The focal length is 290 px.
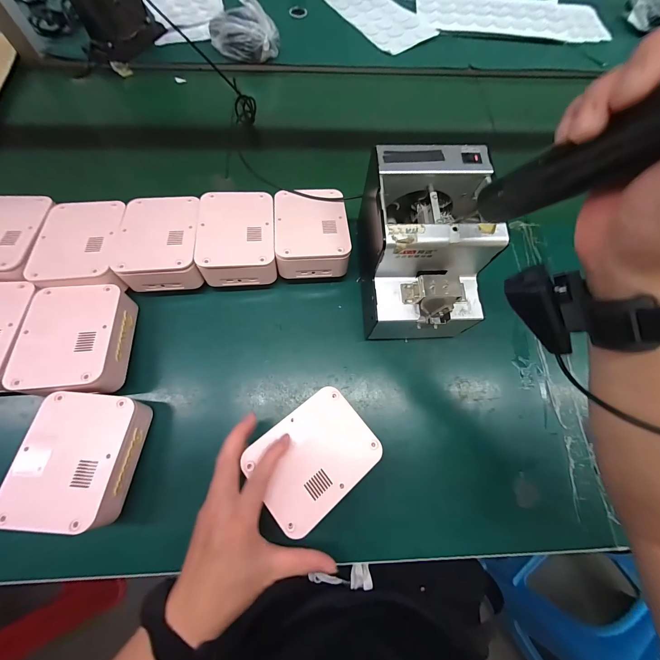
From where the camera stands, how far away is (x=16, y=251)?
14.02 inches

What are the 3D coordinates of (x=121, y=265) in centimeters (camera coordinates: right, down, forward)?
(-25.2, -7.8, 35.0)

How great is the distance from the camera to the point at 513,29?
2.042 ft

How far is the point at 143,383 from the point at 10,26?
0.704 m

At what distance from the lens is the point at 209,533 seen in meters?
0.257

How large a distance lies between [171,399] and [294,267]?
230 millimetres

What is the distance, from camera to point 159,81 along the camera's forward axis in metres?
0.606

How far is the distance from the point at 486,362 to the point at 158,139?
851mm

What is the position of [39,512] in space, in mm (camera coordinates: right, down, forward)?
(-275, 173, 274)

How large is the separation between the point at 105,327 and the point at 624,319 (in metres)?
0.462

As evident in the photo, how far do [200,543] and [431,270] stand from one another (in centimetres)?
36.2

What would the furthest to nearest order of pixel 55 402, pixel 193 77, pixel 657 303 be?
pixel 193 77 → pixel 55 402 → pixel 657 303

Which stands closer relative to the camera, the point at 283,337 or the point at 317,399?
the point at 317,399

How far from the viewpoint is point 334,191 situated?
420 mm

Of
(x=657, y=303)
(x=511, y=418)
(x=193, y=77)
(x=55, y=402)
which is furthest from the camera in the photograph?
(x=193, y=77)

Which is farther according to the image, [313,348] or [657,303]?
[313,348]

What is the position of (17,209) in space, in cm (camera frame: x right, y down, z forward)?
(-40.9, -15.8, 37.9)

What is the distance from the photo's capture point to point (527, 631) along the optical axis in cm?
74.3

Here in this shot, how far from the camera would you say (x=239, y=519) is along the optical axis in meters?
0.252

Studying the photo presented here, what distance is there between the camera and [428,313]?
13.00 inches

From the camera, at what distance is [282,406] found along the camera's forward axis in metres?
0.367

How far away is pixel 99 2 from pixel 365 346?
76.6cm
